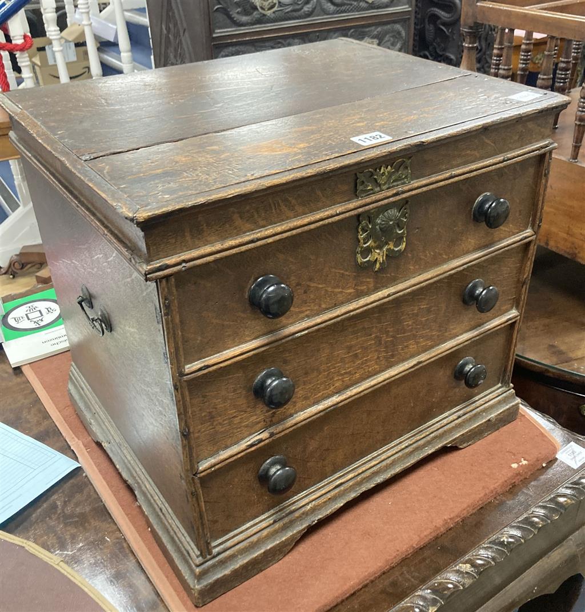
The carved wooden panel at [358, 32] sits 7.5 feet from the camera.
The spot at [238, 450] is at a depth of 4.2 feet.
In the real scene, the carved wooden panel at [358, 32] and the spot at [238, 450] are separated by 4.3 feet, point to point.
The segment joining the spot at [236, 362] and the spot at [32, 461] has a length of 1.5 feet.
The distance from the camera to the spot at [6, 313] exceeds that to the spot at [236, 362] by 1.6 feet.
